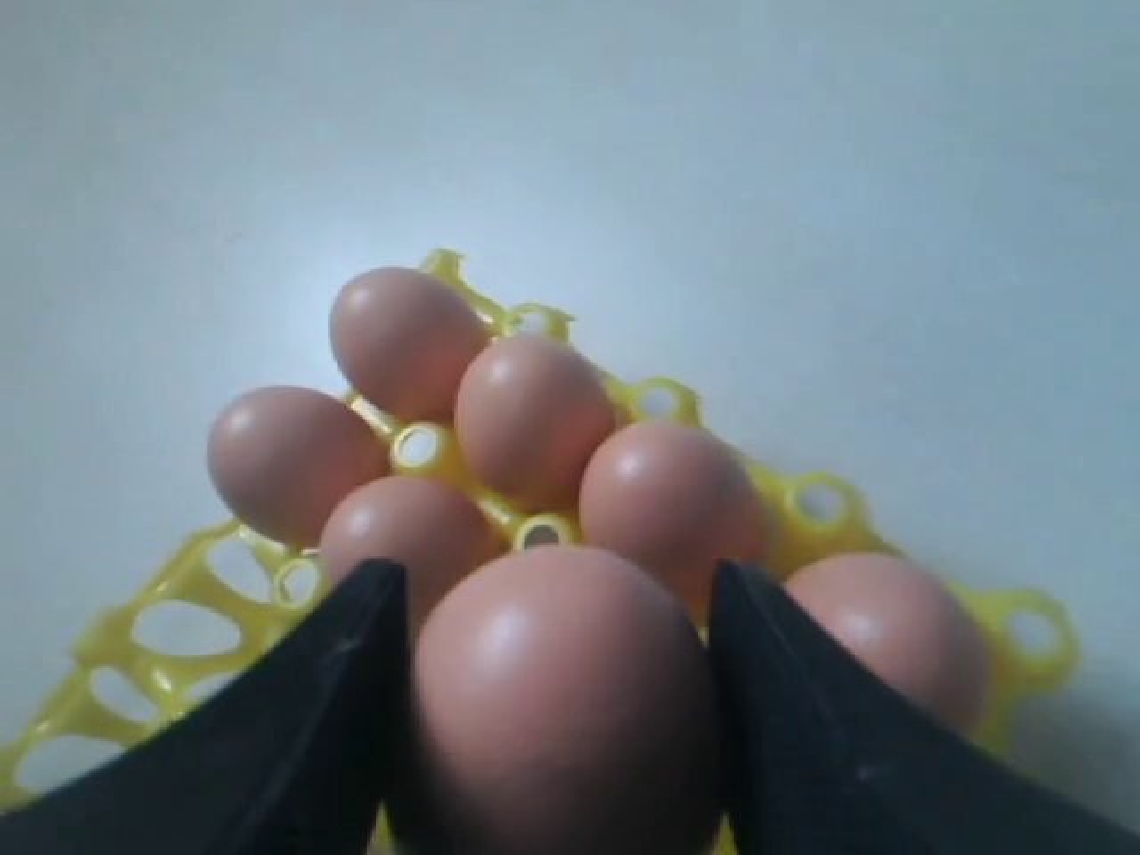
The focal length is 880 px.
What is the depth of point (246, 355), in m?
0.336
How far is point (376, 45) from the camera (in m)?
0.385
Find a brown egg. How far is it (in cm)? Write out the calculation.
Pixel: (563, 734)
Endpoints: (414, 700), (715, 700)
Size in pixels = 715 - 414 = 301 px
Actual size ≈ 3.4 cm
Distance = focal length × actual size / size in pixels = 880 × 3.4 / 301 = 9.9 cm
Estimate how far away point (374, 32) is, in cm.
38.8
